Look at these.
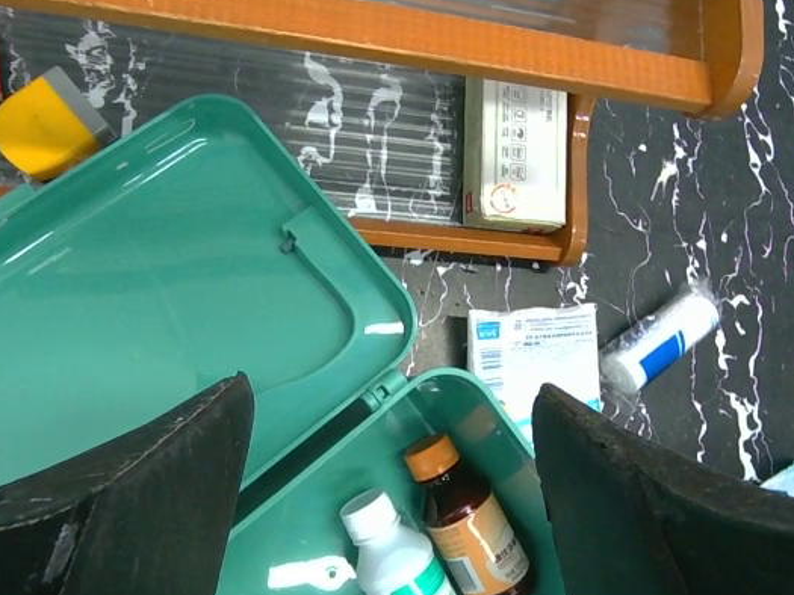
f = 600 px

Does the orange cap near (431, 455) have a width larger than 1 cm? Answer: Yes
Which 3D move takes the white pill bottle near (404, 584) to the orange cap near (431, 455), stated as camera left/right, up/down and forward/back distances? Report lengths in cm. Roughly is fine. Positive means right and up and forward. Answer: [2, 6, 2]
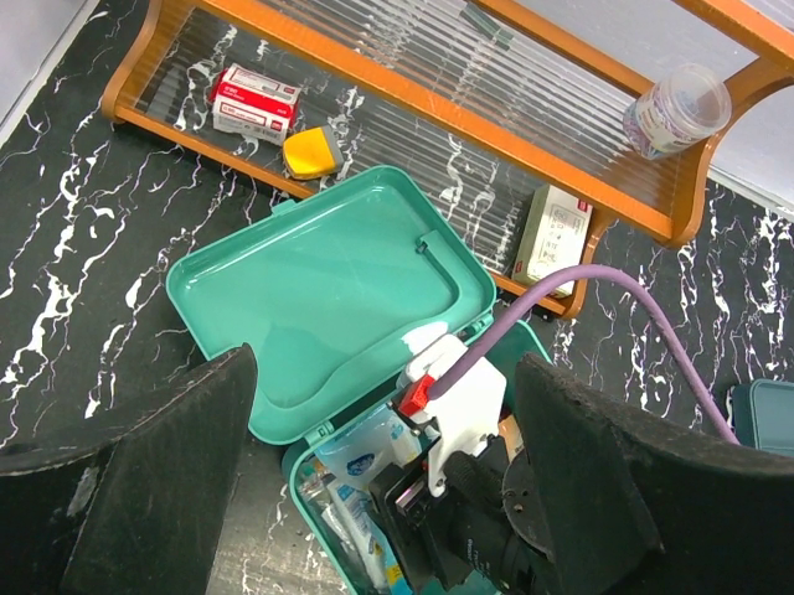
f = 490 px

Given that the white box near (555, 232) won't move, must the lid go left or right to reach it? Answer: right
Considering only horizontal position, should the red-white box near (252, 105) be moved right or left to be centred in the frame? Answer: right
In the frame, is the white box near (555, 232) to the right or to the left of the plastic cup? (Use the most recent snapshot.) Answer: left
